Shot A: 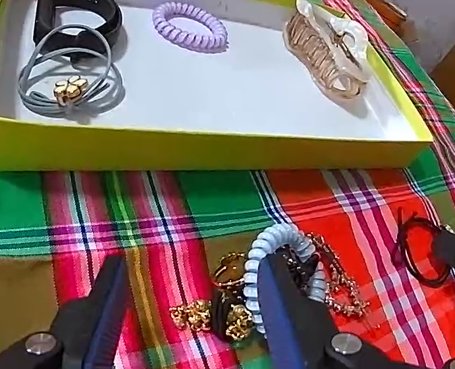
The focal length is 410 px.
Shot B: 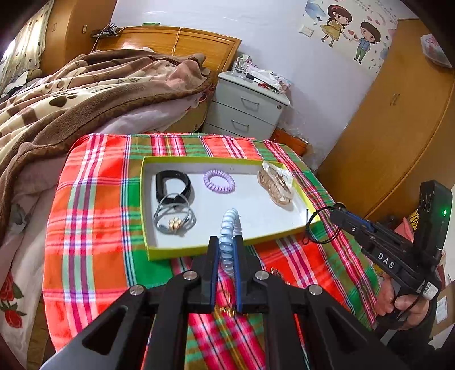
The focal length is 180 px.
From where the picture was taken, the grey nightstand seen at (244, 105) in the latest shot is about 844 mm away.
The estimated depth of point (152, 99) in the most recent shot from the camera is 467 mm.
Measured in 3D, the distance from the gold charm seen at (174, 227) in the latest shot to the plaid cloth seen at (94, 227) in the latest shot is 108 mm.
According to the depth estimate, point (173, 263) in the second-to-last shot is 170 mm from the camera.
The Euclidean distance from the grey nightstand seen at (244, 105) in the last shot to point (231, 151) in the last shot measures 614 mm.
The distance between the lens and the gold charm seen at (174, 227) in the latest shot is 205 mm.
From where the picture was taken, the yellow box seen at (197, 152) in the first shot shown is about 186 mm away.
